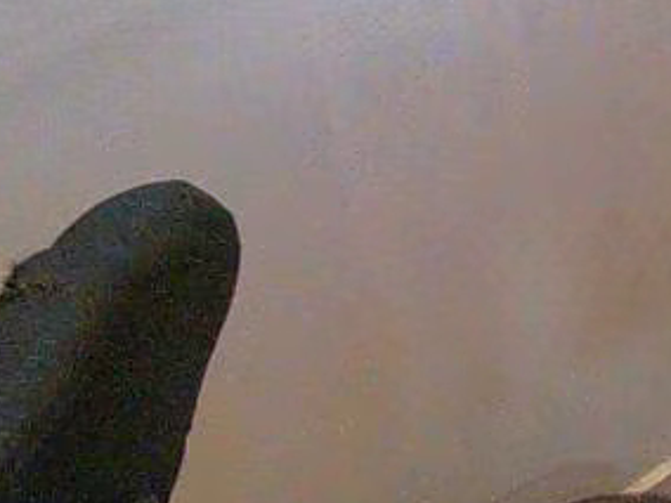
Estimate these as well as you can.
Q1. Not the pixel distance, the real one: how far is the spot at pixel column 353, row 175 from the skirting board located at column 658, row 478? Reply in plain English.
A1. ~20.7 in

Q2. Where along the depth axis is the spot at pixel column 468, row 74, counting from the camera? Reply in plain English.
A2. It's about 14.0 in away.

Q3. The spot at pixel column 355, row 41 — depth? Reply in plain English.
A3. 12.5 in.

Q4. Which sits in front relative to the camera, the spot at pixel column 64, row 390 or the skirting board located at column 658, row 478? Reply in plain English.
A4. The spot at pixel column 64, row 390, by the look of it.

